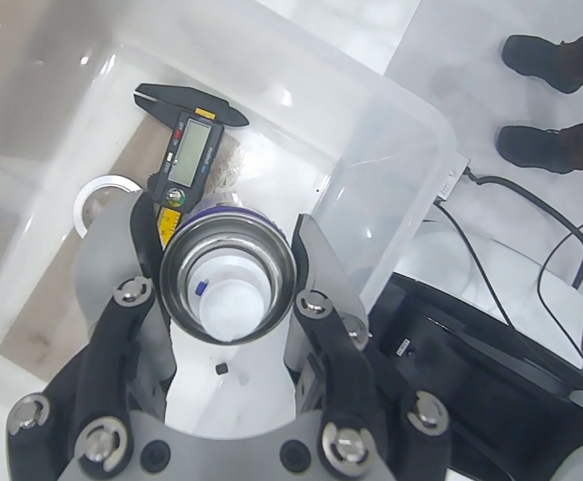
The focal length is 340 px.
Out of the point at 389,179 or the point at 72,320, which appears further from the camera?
the point at 72,320

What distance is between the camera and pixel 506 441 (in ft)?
2.103

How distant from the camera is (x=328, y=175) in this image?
9.27 inches

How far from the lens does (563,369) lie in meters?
0.733

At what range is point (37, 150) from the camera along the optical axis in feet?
0.561

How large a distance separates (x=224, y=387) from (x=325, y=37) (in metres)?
0.252

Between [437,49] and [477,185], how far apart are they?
40.0cm

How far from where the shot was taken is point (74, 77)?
0.169 meters

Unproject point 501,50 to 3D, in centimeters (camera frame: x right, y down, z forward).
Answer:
(60.7, -54.8, 101.9)

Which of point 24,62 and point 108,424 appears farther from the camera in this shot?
point 24,62

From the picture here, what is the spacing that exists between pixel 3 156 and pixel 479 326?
0.838 metres

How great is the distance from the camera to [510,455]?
0.624 meters

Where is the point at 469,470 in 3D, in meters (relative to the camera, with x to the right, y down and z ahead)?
(0.349, 0.452, 0.724)

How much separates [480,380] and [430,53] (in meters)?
0.838

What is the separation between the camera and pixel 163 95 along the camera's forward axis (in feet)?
0.631

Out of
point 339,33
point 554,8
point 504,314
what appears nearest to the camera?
point 339,33

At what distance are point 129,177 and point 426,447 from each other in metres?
0.204

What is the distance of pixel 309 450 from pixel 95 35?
0.729 ft

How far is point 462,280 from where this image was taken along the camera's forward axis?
2.306ft

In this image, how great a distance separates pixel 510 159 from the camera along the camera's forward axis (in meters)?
1.045

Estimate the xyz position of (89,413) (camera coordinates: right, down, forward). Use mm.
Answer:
(-41, 36, 63)

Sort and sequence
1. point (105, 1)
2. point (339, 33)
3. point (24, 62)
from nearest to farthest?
point (24, 62) < point (105, 1) < point (339, 33)

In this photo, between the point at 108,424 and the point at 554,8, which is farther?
the point at 554,8
